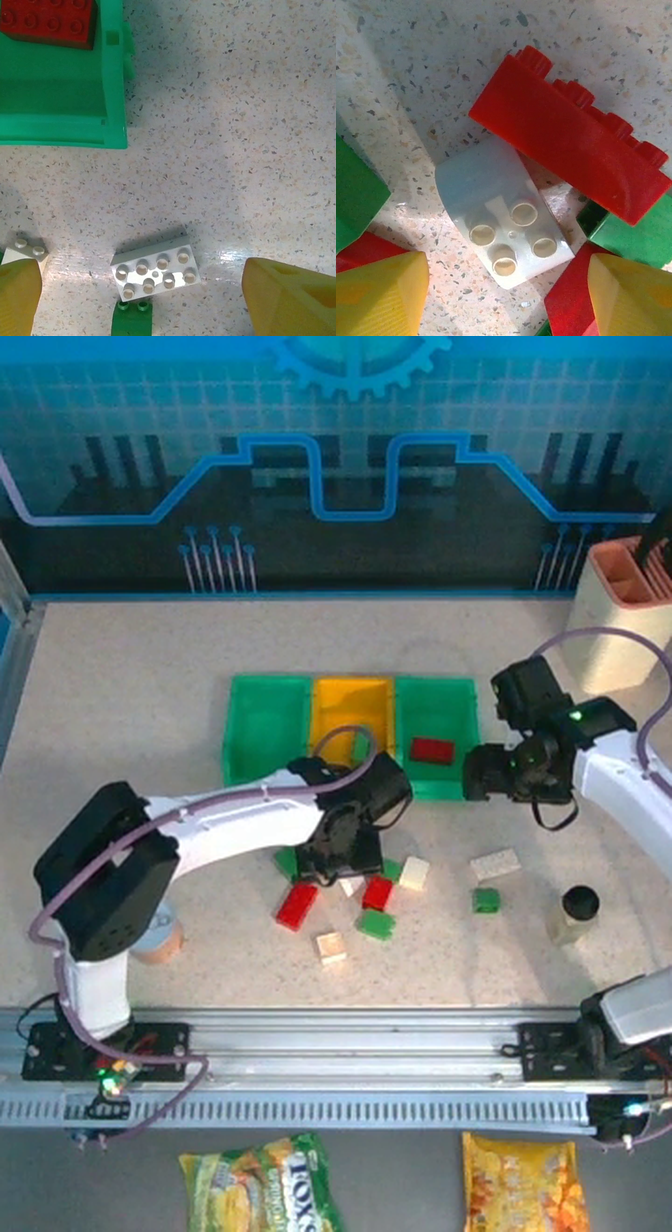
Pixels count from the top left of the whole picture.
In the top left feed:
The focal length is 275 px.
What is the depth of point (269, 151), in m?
0.207
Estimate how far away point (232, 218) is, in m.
0.216
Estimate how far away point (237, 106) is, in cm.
20.5
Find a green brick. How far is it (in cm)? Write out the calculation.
Location: (132, 318)
Edge pixels: (112, 317), (152, 317)
Size in the image = 152 − 112 = 40 px
Real size ≈ 3.2 cm
Depth = focal length × real size ÷ size in the image = 275 × 3.2 ÷ 40 = 22.0 cm
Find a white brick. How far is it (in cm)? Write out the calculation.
Location: (156, 269)
Edge pixels: (115, 280), (194, 258)
Size in the image = √((194 − 115)² + (280 − 258)²) = 82 px
Real size ≈ 6.2 cm
Depth = focal length × real size ÷ size in the image = 275 × 6.2 ÷ 82 = 20.8 cm
